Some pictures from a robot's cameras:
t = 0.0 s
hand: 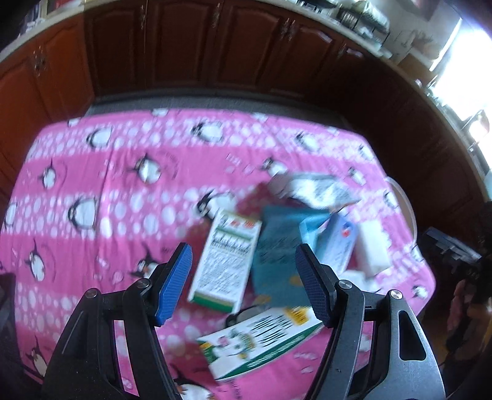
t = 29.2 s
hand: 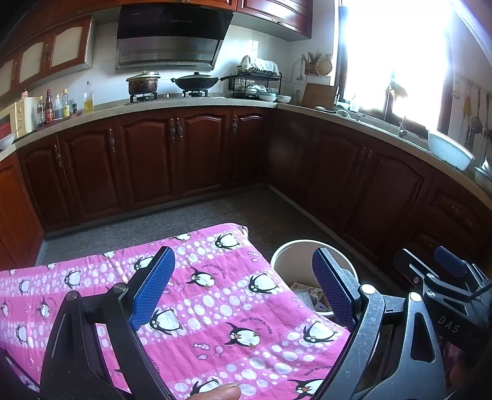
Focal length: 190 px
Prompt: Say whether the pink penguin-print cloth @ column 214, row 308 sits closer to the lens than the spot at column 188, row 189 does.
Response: Yes

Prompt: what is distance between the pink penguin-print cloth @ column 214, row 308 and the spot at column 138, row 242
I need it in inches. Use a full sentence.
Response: A string stretched from the pink penguin-print cloth @ column 214, row 308 to the spot at column 138, row 242 would measure 39.4in.

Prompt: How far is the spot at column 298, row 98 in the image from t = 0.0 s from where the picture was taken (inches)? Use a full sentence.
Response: The estimated depth of the spot at column 298, row 98 in the image from t = 0.0 s from the camera is 50.9in.

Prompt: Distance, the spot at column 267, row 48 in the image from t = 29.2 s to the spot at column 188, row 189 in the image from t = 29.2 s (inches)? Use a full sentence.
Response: The 3D distance between the spot at column 267, row 48 in the image from t = 29.2 s and the spot at column 188, row 189 in the image from t = 29.2 s comes to 68.1in.

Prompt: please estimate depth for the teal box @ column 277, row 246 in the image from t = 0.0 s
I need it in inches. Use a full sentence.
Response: The distance between the lens and the teal box @ column 277, row 246 in the image from t = 0.0 s is 7.5in.

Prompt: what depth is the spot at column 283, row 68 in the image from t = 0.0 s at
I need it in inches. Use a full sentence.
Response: The distance between the lens and the spot at column 283, row 68 in the image from t = 0.0 s is 40.4in.

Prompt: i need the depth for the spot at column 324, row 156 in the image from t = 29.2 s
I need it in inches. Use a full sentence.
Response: From where the picture was taken, the spot at column 324, row 156 in the image from t = 29.2 s is about 44.9in away.

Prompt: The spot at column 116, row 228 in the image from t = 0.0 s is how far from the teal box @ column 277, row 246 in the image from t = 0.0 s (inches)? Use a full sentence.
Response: In the real scene, the teal box @ column 277, row 246 in the image from t = 0.0 s and the spot at column 116, row 228 in the image from t = 0.0 s are separated by 7.5in, point to point.

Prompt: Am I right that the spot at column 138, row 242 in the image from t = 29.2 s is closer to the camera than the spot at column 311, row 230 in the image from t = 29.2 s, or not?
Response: Yes

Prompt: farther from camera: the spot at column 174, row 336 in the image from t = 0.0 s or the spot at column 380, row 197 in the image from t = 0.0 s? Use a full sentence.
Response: Between the spot at column 174, row 336 in the image from t = 0.0 s and the spot at column 380, row 197 in the image from t = 0.0 s, the one lying at greater depth is the spot at column 380, row 197 in the image from t = 0.0 s.

